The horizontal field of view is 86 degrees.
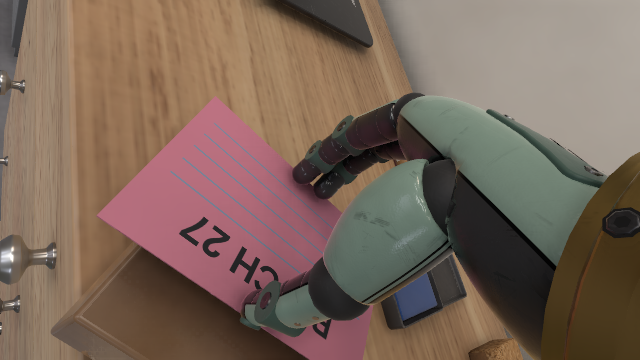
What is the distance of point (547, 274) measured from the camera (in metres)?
0.052

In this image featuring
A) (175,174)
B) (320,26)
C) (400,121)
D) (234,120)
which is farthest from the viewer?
(320,26)

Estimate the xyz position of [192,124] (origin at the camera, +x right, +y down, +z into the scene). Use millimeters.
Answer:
(-54, -24, 147)

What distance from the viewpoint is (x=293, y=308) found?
3.99 inches

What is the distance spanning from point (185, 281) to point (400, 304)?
0.647ft

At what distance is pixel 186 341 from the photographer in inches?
5.23

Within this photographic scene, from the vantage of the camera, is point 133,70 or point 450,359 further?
point 450,359

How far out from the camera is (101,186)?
17.8 cm

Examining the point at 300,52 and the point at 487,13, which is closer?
the point at 300,52

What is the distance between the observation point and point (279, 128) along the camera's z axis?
289 millimetres

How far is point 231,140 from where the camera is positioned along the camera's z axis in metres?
0.158

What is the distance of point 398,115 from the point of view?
0.113 metres

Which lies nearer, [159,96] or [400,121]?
[400,121]

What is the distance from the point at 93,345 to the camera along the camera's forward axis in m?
0.128

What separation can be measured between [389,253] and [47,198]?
0.332 metres

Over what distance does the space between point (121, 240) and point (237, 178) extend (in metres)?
0.075

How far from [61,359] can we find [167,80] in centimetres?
19.4

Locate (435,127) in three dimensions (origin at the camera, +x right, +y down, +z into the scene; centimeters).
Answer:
(3.0, -1.4, 8.9)

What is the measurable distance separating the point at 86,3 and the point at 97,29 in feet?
0.062

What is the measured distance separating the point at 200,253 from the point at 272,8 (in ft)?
1.001

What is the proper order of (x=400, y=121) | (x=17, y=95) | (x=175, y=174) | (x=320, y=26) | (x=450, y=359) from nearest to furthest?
(x=400, y=121) → (x=175, y=174) → (x=450, y=359) → (x=320, y=26) → (x=17, y=95)

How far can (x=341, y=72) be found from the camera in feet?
1.318

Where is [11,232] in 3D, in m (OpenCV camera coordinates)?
(-0.469, 0.080, 0.525)
